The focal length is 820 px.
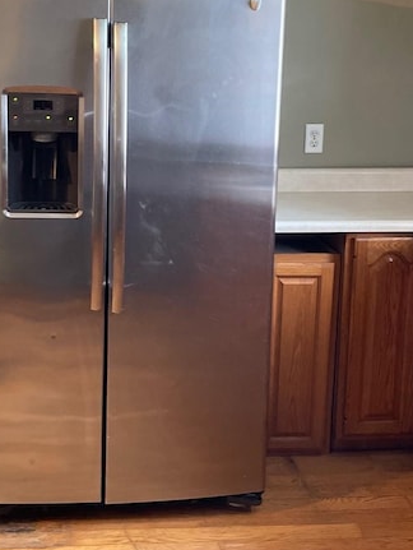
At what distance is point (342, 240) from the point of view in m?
2.68

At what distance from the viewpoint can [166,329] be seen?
2370 mm

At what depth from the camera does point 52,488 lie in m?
2.44

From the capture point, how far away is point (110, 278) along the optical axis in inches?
90.2

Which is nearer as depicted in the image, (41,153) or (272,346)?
(41,153)

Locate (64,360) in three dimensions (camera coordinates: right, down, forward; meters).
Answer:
(-0.40, 0.24, 2.34)

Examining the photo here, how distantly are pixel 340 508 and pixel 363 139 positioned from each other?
4.41ft

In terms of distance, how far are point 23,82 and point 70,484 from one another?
1.17 meters

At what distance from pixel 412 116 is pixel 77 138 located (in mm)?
1498

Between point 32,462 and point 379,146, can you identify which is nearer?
point 32,462

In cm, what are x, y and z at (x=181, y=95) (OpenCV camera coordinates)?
(-7, -49, 220)

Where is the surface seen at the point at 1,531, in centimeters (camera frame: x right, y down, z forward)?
(-59, 74, 242)

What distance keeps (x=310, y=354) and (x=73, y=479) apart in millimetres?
861

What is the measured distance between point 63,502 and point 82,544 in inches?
5.4

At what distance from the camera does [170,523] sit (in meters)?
2.51

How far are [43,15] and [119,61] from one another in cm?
23

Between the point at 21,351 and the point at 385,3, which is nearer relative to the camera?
the point at 21,351

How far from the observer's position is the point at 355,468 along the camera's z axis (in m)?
2.84

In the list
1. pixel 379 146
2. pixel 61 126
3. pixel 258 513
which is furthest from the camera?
pixel 379 146

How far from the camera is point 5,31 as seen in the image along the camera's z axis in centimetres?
207

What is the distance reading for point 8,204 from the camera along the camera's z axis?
2.20 m

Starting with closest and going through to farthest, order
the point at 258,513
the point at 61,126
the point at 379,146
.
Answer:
the point at 61,126 → the point at 258,513 → the point at 379,146

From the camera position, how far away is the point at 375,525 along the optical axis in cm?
254
